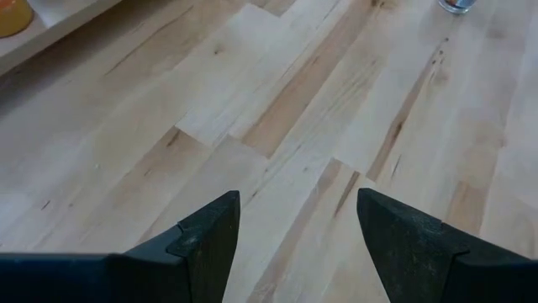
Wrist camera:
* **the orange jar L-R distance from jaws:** 20.7 centimeters to the left.
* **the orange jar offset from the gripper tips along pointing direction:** 13.6 centimeters.
